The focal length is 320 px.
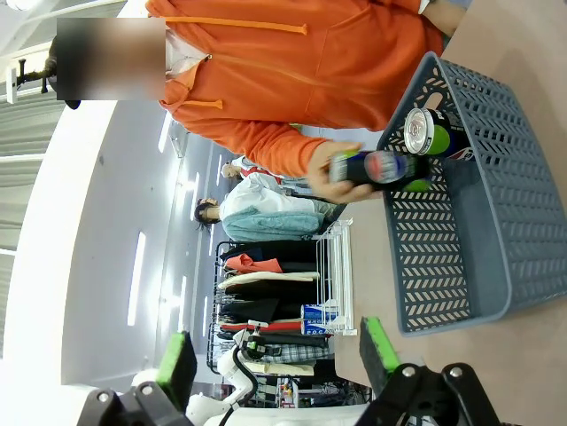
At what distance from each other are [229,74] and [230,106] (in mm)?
67

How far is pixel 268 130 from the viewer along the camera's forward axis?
2.097 ft

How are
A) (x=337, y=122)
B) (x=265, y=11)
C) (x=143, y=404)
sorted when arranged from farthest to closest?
(x=337, y=122)
(x=265, y=11)
(x=143, y=404)

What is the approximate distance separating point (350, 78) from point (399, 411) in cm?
56.9

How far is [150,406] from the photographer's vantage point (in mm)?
93

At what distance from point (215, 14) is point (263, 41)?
97 millimetres

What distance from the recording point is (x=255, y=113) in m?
0.606

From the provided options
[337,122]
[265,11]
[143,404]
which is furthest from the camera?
[337,122]

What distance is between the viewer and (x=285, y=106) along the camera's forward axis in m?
0.593

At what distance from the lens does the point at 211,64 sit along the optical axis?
530 millimetres

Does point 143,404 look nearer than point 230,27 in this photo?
Yes

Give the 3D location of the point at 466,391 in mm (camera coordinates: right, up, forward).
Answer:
(65, -58, 88)

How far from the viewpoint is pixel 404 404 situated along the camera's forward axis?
0.093 meters

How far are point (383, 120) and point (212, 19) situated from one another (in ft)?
1.304

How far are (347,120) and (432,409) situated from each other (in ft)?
2.029

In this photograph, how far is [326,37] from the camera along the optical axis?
0.493 metres

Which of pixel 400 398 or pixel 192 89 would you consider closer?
pixel 400 398

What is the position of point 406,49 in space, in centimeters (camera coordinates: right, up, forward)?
(24.0, 32.7, 51.6)

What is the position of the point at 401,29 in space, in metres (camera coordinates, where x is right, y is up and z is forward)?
(0.233, 0.365, 0.505)

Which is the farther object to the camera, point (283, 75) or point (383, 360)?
point (283, 75)

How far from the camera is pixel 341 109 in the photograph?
61.1 centimetres

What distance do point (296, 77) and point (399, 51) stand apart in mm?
204

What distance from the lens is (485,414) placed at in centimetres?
7.7
